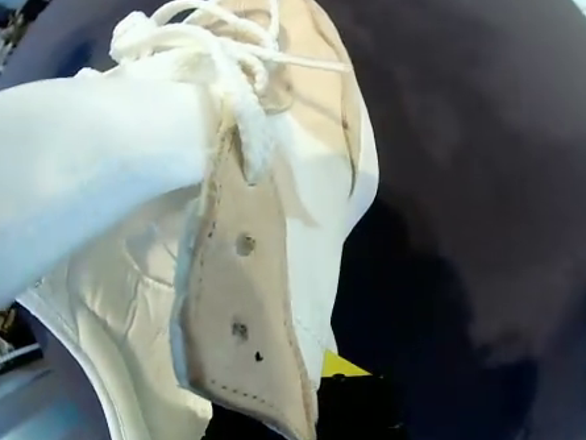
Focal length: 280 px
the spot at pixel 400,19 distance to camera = 18.4 centimeters
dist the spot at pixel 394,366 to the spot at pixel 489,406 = 12.3 centimeters
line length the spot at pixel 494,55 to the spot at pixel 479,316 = 23.3 centimeters
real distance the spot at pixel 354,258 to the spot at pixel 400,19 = 21.3 centimeters
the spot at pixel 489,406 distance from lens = 16.8 centimeters
